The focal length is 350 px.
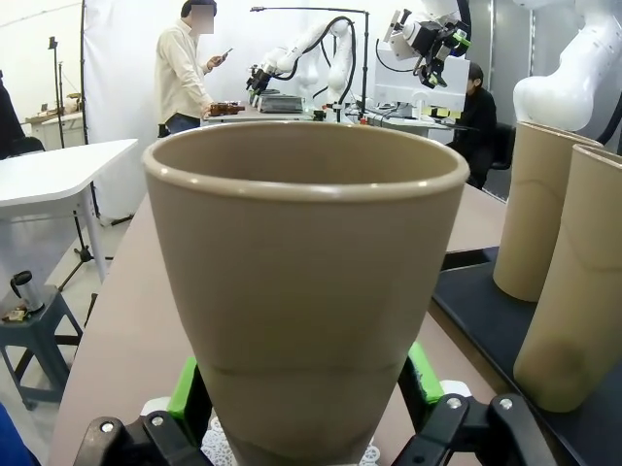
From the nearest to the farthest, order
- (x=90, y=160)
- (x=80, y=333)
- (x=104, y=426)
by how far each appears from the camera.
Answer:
(x=104, y=426) → (x=90, y=160) → (x=80, y=333)

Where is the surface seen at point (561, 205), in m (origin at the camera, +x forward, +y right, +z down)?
(0.236, 0.206, -0.026)

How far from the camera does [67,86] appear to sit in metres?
3.561

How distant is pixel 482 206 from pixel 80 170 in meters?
0.867

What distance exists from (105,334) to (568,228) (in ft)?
1.045

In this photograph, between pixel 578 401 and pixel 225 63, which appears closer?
pixel 578 401

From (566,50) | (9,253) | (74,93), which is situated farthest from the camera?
(74,93)

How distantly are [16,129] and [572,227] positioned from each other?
375.9cm

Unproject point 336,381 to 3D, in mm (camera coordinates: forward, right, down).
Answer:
(76, 6, 33)

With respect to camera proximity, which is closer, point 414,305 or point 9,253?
point 414,305

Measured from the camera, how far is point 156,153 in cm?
7.9

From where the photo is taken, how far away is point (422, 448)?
7.4 cm

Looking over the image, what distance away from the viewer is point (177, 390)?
4.00 inches

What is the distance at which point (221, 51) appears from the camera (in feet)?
7.630

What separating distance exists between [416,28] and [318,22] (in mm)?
1386

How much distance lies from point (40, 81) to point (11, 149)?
183.6cm

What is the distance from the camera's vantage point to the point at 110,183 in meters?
2.297

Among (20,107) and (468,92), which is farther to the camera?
(20,107)

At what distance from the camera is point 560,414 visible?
0.553ft

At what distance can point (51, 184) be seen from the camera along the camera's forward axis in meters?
0.622

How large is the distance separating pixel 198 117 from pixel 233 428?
2.199 meters

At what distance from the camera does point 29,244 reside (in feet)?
6.942

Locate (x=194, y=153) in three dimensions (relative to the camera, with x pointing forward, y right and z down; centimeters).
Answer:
(9.8, -3.3, -2.4)
